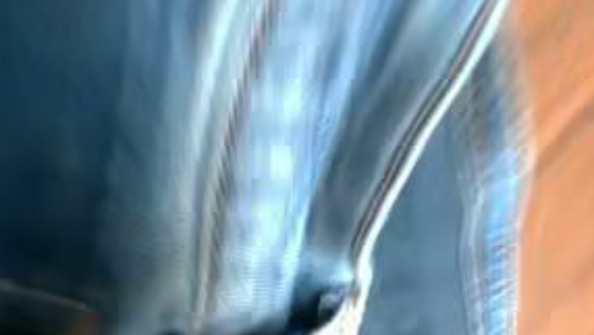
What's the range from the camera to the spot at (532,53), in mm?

approximately 196 mm

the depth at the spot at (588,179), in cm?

approximately 25.3 cm

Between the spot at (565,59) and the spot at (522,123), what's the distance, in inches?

approximately 0.9 in

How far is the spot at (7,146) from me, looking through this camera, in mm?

approximately 122 mm

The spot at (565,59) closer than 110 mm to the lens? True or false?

false

